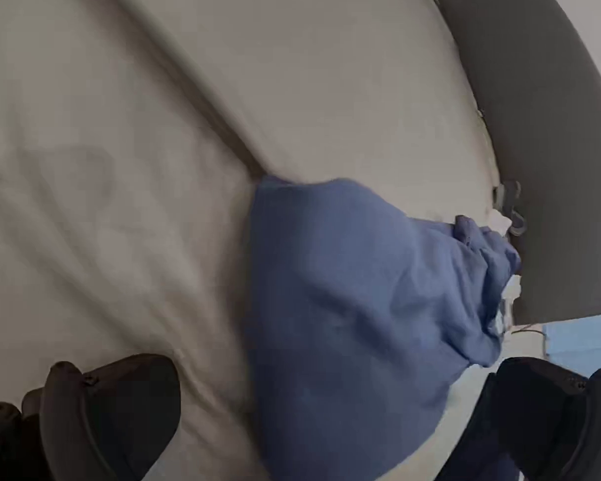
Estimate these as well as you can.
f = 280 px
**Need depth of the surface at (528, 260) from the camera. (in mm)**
662

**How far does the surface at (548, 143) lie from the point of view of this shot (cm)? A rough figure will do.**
60

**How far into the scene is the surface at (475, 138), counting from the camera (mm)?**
607

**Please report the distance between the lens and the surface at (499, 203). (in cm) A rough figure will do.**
60

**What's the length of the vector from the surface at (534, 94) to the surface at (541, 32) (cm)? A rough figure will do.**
27

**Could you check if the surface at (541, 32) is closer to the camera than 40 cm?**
no

